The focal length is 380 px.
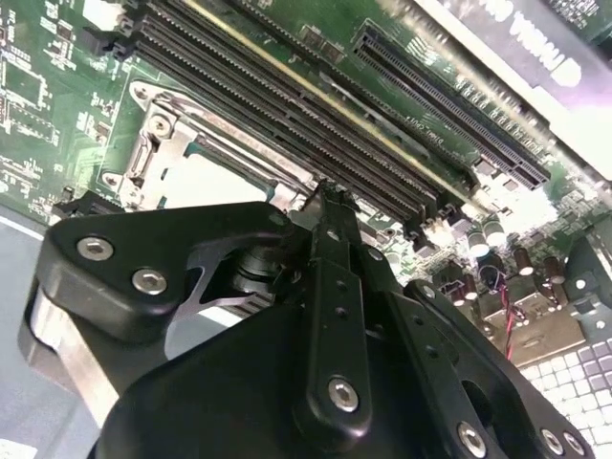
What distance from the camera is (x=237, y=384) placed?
6.3cm

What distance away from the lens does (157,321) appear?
0.222ft

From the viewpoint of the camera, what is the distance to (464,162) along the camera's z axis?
0.503 feet

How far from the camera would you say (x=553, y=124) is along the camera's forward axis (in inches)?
2.70

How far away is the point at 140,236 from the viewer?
0.078m

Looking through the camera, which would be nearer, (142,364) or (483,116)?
(142,364)

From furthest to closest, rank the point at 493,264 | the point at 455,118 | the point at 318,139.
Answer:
1. the point at 493,264
2. the point at 318,139
3. the point at 455,118

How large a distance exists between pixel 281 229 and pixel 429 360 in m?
0.052

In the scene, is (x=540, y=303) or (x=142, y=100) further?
(x=540, y=303)

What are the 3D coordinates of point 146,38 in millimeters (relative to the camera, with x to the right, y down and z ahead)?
(-56, -67, 134)

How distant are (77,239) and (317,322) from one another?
48 mm

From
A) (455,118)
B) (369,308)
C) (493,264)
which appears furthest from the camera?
(493,264)

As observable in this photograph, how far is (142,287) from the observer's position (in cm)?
6.8

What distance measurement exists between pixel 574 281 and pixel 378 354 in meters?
0.141

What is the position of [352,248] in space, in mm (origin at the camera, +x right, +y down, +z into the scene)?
(16, 7, 124)

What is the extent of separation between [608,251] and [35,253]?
0.283 metres

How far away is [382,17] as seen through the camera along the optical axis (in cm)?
12.2

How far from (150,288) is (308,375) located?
3.2 centimetres

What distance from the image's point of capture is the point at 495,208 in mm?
166

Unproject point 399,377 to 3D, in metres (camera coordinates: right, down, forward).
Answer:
(0.020, 0.032, 0.080)

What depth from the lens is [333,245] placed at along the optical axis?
4.49 inches

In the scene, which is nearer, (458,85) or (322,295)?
(322,295)

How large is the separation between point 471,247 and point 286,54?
11.8 cm
